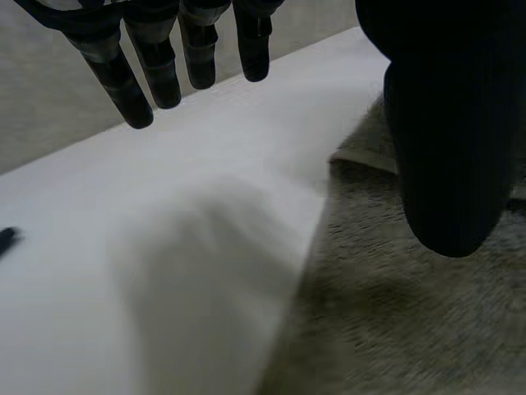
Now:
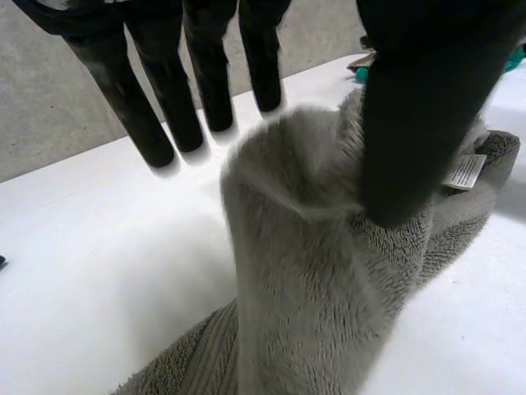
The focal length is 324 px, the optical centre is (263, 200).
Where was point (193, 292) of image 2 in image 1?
[265, 238]
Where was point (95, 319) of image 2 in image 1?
[141, 281]
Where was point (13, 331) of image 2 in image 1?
[36, 306]
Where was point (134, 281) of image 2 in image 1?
[182, 236]
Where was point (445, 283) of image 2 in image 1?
out of view
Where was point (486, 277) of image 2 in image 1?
out of view
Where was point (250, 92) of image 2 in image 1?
hidden
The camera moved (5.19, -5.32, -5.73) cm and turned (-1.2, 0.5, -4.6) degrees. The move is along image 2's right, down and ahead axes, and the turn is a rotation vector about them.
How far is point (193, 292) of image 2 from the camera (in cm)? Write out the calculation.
In image 1: (265, 238)
Lens distortion: small
Without the rotation = (265, 238) rotated by (1.2, -0.5, 4.6) degrees = (259, 231)
Disparity in x = 259 − 193 = 66 px
Pixels from centre = 259 − 263 = -4 px
Depth = (focal length × move right − pixels from centre × move ahead) / disparity = (324 × 5.19 − (-4) × (-5.73)) / 66 = (1681.56 − 22.92) / 66 = 1658.64 / 66 = 25.1 cm
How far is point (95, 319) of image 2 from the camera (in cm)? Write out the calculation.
In image 1: (141, 281)
Lens distortion: small
Without the rotation = (141, 281) rotated by (1.2, -0.5, 4.6) degrees = (133, 264)
Disparity in y = 264 − 319 = -55 px
Pixels from centre = 264 − 200 = 64 px
Depth = (focal length × move down − pixels from centre × move ahead) / disparity = (324 × (-5.32) − 64 × (-5.73)) / (-55) = (-1723.68 − (-366.72)) / (-55) = -1356.96 / (-55) = 24.7 cm
